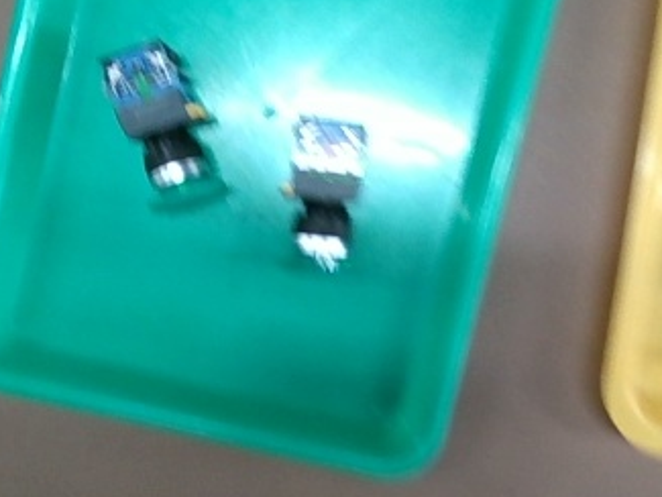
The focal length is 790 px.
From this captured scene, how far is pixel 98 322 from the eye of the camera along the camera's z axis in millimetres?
428

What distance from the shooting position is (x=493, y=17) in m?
0.405

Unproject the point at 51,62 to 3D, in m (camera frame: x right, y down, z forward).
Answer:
(-0.139, -0.093, 0.411)

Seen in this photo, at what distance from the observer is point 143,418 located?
410 millimetres

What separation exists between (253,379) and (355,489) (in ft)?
0.270

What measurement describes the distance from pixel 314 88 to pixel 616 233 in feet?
0.583

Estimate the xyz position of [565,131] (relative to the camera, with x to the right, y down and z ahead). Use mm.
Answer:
(124, -62, 408)

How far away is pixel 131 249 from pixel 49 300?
0.165 feet

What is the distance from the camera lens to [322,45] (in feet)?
1.351

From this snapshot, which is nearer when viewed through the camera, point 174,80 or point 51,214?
point 174,80

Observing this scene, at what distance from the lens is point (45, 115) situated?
1.365ft

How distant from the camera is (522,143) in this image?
410 millimetres

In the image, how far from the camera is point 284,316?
0.424m

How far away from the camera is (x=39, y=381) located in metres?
0.410

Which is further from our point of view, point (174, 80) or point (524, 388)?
point (524, 388)

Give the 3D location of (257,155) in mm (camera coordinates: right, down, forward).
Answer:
(-37, -48, 419)

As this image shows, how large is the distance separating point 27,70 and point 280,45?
12.3 centimetres

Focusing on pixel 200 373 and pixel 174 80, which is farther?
pixel 200 373

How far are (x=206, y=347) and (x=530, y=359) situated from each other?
0.570 ft

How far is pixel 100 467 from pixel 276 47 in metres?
0.242

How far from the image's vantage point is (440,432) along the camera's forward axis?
40.4 centimetres
